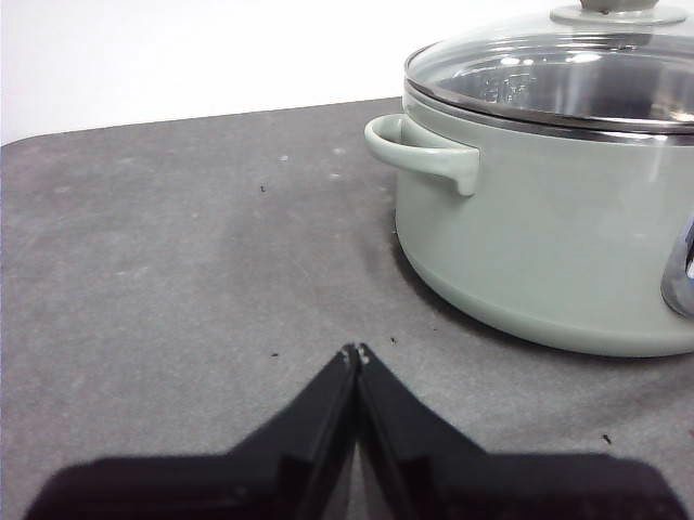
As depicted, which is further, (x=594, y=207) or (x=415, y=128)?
(x=415, y=128)

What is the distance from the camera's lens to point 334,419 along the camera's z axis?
9.1 cm

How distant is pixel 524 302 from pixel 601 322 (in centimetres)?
3.7

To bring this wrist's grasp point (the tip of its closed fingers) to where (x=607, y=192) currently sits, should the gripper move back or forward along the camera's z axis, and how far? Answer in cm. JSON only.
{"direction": "forward", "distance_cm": 7.9}

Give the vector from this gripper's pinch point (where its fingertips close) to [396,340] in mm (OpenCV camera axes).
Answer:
(26, 22, 169)

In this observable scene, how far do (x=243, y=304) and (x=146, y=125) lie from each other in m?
0.484

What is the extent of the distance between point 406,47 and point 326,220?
0.437 meters

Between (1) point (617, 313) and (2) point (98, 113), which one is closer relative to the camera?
(1) point (617, 313)

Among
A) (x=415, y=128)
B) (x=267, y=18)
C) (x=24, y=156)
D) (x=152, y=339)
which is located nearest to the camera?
(x=415, y=128)

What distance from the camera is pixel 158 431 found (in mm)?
255

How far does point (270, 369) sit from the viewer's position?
0.288 metres

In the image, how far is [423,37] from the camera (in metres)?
0.746

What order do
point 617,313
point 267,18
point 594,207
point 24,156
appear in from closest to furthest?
point 594,207 → point 617,313 → point 24,156 → point 267,18

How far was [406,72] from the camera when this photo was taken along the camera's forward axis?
29.5 cm

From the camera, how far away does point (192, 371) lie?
290 millimetres

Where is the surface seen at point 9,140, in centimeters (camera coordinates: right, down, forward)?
(-48.1, -16.8, 68.6)

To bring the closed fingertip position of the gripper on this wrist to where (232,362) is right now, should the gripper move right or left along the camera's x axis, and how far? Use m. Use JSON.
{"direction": "left", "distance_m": 0.073}

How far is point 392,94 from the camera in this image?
0.785m

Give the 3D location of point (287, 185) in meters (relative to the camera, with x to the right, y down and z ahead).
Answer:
(-0.068, -0.077, 0.503)

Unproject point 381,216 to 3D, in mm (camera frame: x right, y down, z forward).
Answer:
(23, -40, 437)

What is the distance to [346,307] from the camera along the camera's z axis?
331 millimetres

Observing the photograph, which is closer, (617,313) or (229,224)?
(617,313)

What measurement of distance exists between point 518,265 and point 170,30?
0.611 meters

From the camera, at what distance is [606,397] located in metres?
0.256

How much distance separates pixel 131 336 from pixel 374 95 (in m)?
0.581

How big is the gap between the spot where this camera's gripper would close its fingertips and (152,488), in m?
0.083

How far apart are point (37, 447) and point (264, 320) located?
13.8 centimetres
